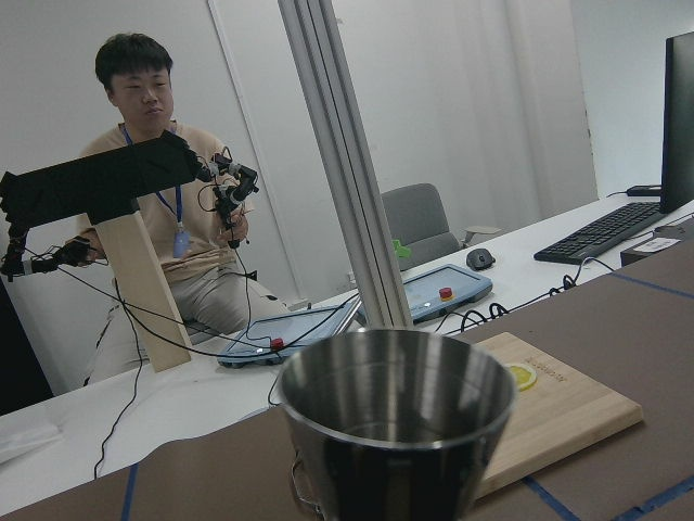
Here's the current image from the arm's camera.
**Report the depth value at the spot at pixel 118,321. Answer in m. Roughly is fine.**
approx. 1.56 m

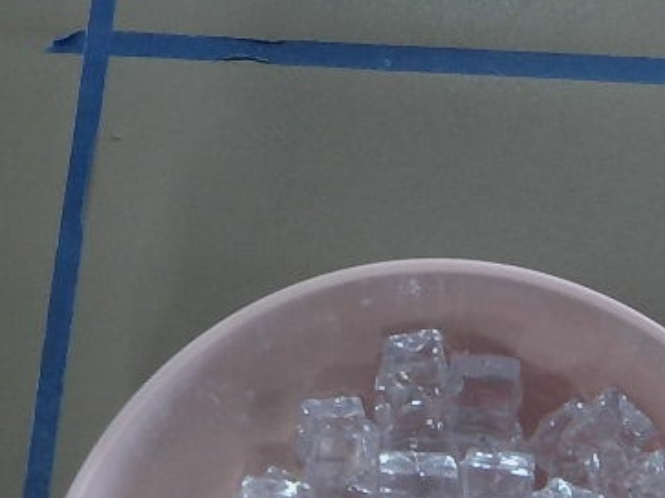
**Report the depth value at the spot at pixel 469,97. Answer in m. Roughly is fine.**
approx. 0.32 m

